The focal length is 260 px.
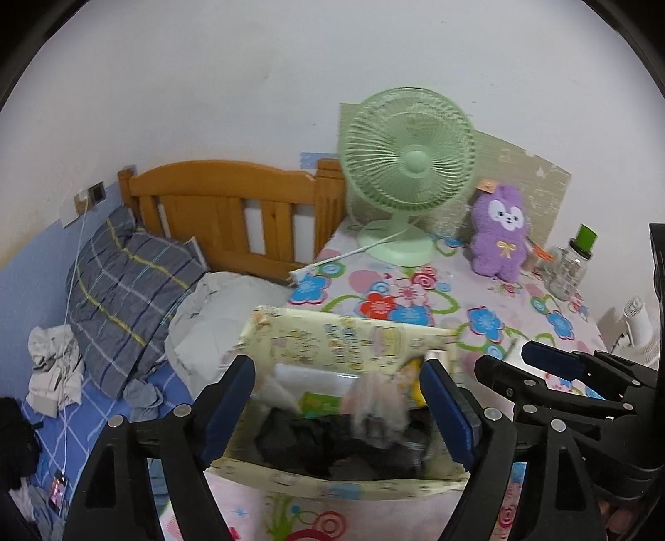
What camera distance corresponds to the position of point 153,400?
468 millimetres

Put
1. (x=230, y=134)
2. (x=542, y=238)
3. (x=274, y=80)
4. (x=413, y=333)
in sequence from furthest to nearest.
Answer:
(x=230, y=134) > (x=542, y=238) > (x=274, y=80) > (x=413, y=333)

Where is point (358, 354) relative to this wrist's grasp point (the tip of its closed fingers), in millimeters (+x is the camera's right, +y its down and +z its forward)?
(24, 30, 125)

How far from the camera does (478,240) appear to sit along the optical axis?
18.55 inches

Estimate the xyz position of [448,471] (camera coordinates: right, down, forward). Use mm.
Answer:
(89, 142, 149)

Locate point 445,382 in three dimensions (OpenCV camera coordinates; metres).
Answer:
(0.044, 0.036, 0.091)

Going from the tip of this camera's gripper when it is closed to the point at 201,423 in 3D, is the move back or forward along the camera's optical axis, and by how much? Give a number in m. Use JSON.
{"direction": "back", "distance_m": 0.064}

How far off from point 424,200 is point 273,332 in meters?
0.296

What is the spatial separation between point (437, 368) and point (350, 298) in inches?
11.92

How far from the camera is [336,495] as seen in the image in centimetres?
12.0

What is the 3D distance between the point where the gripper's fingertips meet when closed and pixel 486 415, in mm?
81

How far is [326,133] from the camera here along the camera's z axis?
20.43 inches

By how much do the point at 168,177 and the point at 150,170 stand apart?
121mm

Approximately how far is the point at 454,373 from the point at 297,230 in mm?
601

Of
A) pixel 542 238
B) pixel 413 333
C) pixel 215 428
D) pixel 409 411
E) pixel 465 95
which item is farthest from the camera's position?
pixel 542 238

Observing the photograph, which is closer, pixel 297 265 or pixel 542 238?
pixel 542 238

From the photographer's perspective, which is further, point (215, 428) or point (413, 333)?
point (413, 333)

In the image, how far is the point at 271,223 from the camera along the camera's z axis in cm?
68.9

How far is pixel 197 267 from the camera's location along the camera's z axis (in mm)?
736

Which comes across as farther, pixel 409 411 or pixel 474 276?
pixel 474 276

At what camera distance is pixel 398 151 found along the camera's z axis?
1.020ft

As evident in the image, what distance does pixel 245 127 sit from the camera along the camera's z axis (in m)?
0.546

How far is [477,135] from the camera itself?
0.423 m

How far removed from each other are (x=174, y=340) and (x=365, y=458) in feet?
1.893

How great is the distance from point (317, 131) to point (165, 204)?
2.071 feet

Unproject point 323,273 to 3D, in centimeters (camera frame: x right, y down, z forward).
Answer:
(-2.0, -3.1, 44.6)

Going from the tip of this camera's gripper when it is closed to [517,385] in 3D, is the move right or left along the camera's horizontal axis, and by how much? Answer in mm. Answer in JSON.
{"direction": "right", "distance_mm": 94}
